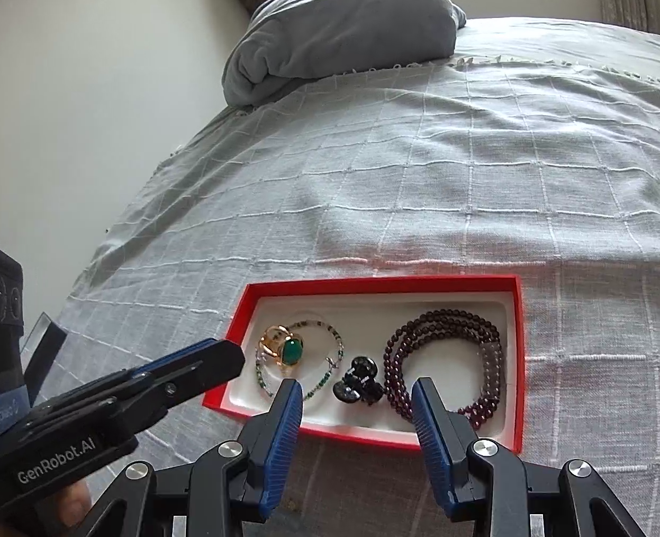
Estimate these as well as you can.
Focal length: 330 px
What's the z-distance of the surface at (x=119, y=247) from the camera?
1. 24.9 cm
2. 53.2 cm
2
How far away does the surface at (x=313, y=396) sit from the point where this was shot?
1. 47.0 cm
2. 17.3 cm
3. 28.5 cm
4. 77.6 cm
2
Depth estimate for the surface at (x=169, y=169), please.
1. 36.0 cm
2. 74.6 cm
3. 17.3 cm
2
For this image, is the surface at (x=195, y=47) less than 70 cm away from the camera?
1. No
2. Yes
1
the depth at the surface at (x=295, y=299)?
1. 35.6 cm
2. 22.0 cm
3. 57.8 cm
2
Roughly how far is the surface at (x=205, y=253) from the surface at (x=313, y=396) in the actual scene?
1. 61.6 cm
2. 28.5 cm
2
